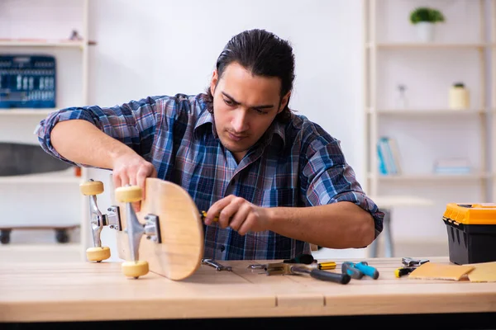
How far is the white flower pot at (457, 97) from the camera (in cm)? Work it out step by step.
Opposite edges: (458, 86), (458, 109)
Real size parallel to the image plane ≈ 11.5 cm
Apparent size = 109 - 86 = 23 px
Focal length ≈ 1110 px
Distance from the camera = focal length × real size / apparent size = 1110 × 11.5 / 23 = 555.0 cm
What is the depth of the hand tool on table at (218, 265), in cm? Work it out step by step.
Opposite edges: (202, 260), (231, 271)
Real size parallel to the image plane ≈ 6.9 cm
Apparent size = √((231 - 202)² + (271 - 260)²) = 31 px
Distance from the camera = focal length × real size / apparent size = 1110 × 6.9 / 31 = 247.1 cm
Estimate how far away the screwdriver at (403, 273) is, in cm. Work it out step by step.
Opposite edges: (394, 275), (415, 267)
Real size parallel to the image plane ≈ 4.9 cm
Apparent size = √((415 - 394)² + (275 - 267)²) = 22 px
Distance from the camera = focal length × real size / apparent size = 1110 × 4.9 / 22 = 247.2 cm
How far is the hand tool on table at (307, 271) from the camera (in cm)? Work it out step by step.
Opposite edges: (264, 266), (350, 278)
Real size parallel to the image plane ≈ 18.8 cm
Apparent size = √((350 - 264)² + (278 - 266)²) = 87 px
Distance from the camera = focal length × real size / apparent size = 1110 × 18.8 / 87 = 239.9 cm
